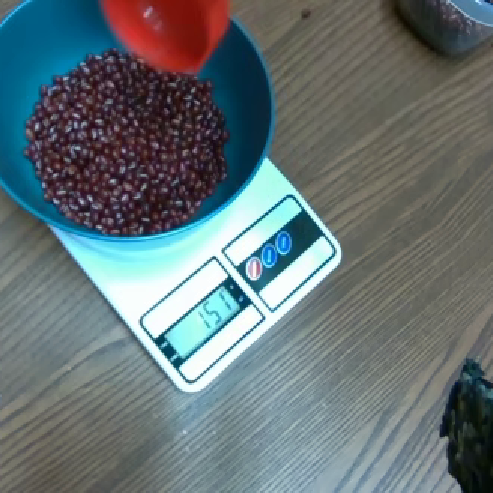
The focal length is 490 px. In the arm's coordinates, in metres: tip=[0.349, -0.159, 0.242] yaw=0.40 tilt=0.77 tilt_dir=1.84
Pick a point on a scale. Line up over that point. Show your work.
Scale: at (218, 305)
Going straight down, the gripper lands at: (170, 384)
Error right in the picture ≈ 0.030 m
Error up in the picture ≈ 0.051 m
Picture right, in the arm's axes = (cos(yaw), sin(yaw)) = (cos(0.40), sin(0.40)) = (0.921, 0.389)
Picture up, in the arm's axes = (-sin(yaw), cos(yaw)) = (-0.389, 0.921)
Move = error right * picture right + error up * picture up = 0.030 * (0.921, 0.389) + 0.051 * (-0.389, 0.921) = (0.008, 0.059) m
Target = tip + move = (0.349, -0.159) + (0.008, 0.059) = (0.357, -0.100) m
Distance to move = sqrt(0.008^2 + 0.059^2) = 0.060 m
Lined up to begin with (within 0.02 m)? 0.060 >= 0.02, so no
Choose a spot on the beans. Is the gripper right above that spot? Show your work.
Beans: at (119, 148)
Going straight down, the gripper lands at: (170, 384)
Error right in the picture ≈ -0.040 m
Error up in the picture ≈ 0.143 m
Picture right, in the arm's axes = (cos(yaw), sin(yaw)) = (cos(0.40), sin(0.40)) = (0.921, 0.389)
Picture up, in the arm's axes = (-sin(yaw), cos(yaw)) = (-0.389, 0.921)
Move = error right * picture right + error up * picture up = -0.040 * (0.921, 0.389) + 0.143 * (-0.389, 0.921) = (-0.092, 0.116) m
Target = tip + move = (0.349, -0.159) + (-0.092, 0.116) = (0.257, -0.043) m
Distance to move = sqrt((-0.092)^2 + 0.116^2) = 0.148 m
Lined up (within 0.02 m)? 0.148 >= 0.02, so no
